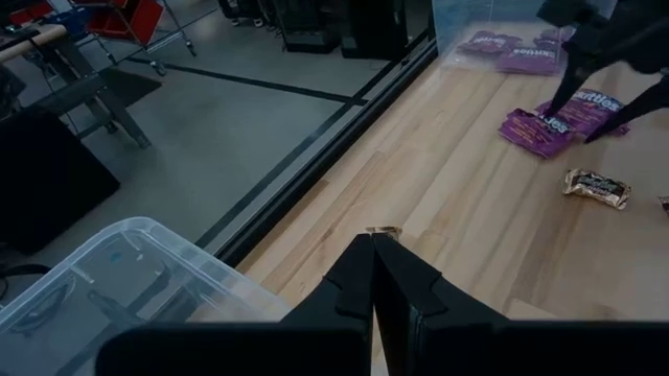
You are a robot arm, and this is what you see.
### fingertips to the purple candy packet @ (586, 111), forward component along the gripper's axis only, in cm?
30.8 cm

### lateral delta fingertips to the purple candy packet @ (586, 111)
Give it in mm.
Right by 284 mm

